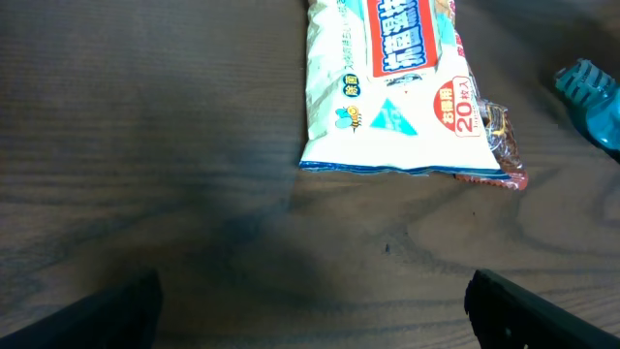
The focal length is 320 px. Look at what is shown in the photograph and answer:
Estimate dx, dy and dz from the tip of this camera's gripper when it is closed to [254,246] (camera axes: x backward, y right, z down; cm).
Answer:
(-7.6, -3.0, 0.5)

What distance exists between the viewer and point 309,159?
0.593 feet

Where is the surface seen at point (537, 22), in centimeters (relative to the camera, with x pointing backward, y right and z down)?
(-36.3, 26.3, -17.8)

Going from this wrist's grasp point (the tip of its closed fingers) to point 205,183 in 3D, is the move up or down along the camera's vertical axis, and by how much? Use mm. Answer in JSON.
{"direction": "up", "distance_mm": 29}

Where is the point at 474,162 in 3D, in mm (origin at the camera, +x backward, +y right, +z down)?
(-197, 102, -8)

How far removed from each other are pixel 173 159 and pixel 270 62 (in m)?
0.099

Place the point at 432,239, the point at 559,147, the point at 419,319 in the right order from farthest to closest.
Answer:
the point at 559,147 > the point at 432,239 > the point at 419,319

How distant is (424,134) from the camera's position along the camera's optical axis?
0.192 m

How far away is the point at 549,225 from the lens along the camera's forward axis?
0.239m

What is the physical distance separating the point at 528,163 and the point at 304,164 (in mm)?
200

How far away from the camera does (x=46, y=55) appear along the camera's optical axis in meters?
0.181

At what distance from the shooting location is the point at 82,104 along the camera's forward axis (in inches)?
6.91

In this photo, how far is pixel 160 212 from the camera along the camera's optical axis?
0.164 meters

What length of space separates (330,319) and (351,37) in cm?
18.1

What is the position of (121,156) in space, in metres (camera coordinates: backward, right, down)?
(-0.170, -0.104, -0.010)

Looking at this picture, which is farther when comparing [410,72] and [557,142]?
[557,142]

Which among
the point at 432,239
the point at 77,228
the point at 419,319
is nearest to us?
the point at 77,228

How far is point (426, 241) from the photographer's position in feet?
0.666

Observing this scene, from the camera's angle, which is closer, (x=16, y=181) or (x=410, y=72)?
(x=16, y=181)

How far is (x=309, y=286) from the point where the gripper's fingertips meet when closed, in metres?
0.080

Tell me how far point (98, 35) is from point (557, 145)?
0.371 meters

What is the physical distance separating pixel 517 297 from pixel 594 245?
0.243 meters

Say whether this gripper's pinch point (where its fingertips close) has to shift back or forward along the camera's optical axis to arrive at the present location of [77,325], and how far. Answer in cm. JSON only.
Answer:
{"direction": "back", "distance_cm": 3.2}

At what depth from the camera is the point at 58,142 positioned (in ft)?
0.538

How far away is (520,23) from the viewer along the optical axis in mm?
352

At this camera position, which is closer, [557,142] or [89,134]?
[89,134]

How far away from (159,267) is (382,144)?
0.451 feet
